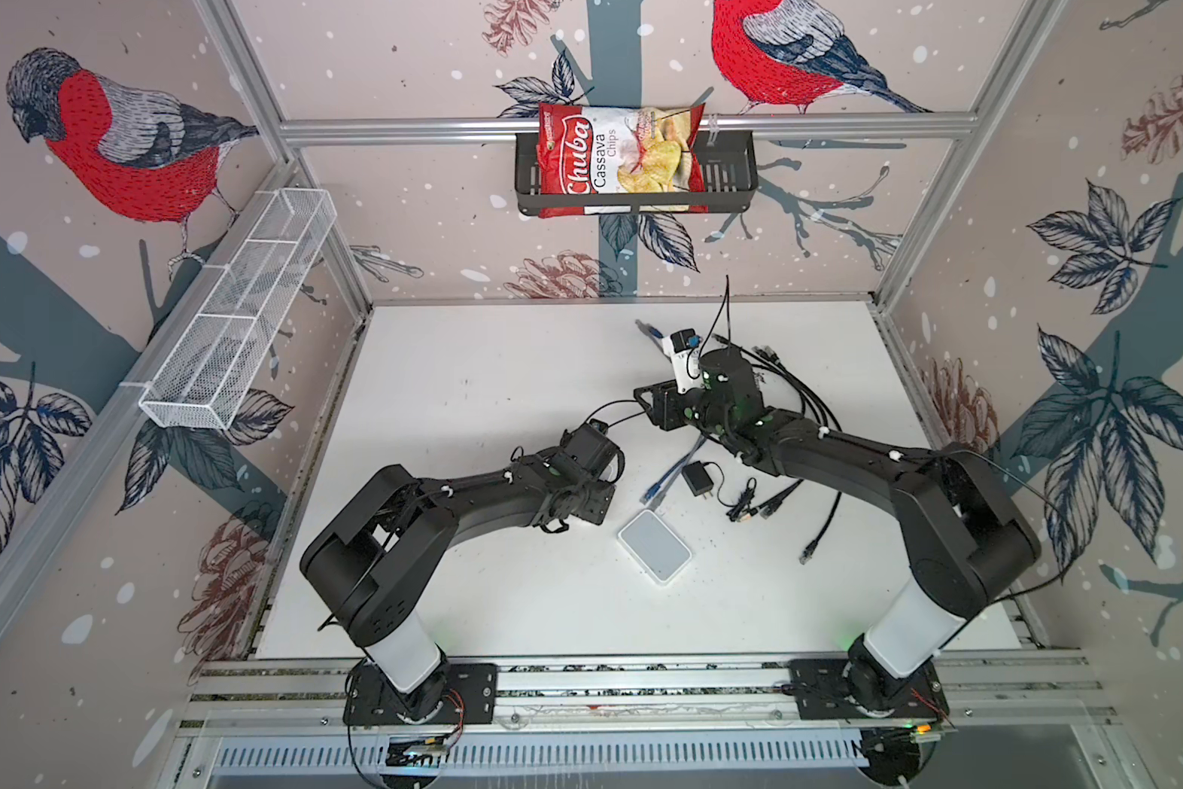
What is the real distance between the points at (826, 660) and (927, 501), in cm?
42.0
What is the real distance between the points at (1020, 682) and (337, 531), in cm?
92.2
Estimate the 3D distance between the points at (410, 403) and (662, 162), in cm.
65.4
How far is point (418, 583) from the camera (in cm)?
47.8
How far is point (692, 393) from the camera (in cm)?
80.9
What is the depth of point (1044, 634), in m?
0.839
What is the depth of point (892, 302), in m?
1.266
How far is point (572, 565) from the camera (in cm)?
86.4
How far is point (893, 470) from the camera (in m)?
0.517
